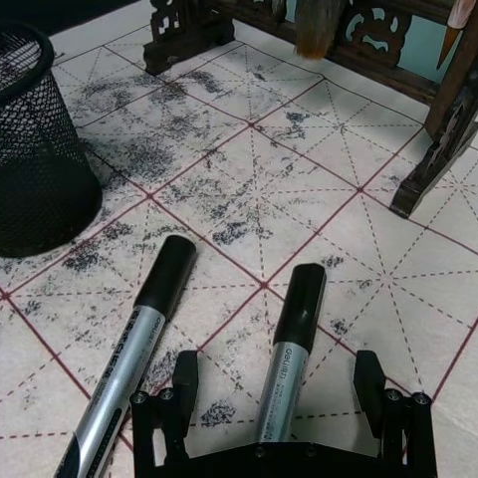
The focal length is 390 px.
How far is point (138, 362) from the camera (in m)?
0.180
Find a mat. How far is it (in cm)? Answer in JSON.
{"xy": [420, 248], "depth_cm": 23.8}
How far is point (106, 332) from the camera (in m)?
0.201
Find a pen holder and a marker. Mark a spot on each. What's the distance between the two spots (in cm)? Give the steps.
Pen holder: pixel (11, 149), depth ~ 18.2 cm
Marker: pixel (292, 320), depth ~ 18.8 cm
Offset across the image ~ 15.4 cm
Depth offset = 18.8 - 18.2 = 0.6 cm
Total distance = sqrt(offset across the image**2 + depth offset**2) = sqrt(15.4**2 + 0.6**2) = 15.4 cm
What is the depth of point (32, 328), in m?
0.201
